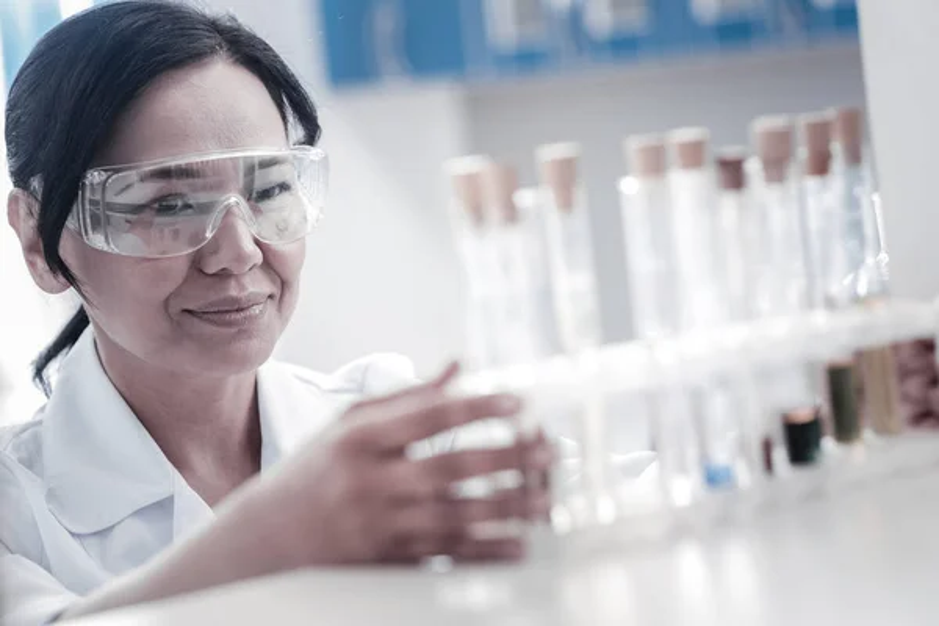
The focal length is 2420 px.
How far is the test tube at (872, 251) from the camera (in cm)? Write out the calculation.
Endpoints: (849, 107), (884, 435)
Physical size ≈ 15.9 cm
Size in pixels = √((884 − 849)² + (435 − 107)²) = 330 px
Distance = focal length × physical size ÷ size in pixels = 2420 × 15.9 ÷ 330 = 116.6 cm
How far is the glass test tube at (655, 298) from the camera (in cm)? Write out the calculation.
Endpoints: (639, 134), (672, 505)
Physical size ≈ 17.5 cm
Size in pixels = √((672 − 639)² + (505 − 134)²) = 372 px
Distance = focal length × physical size ÷ size in pixels = 2420 × 17.5 ÷ 372 = 113.8 cm
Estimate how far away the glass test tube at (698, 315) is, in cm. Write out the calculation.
Endpoints: (682, 127), (723, 487)
Physical size ≈ 17.0 cm
Size in pixels = √((723 − 682)² + (487 − 127)²) = 362 px
Distance = focal length × physical size ÷ size in pixels = 2420 × 17.0 ÷ 362 = 113.6 cm
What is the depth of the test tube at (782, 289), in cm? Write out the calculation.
Endpoints: (767, 115), (798, 466)
Physical size ≈ 16.7 cm
Size in pixels = √((798 − 767)² + (466 − 115)²) = 352 px
Distance = focal length × physical size ÷ size in pixels = 2420 × 16.7 ÷ 352 = 114.8 cm
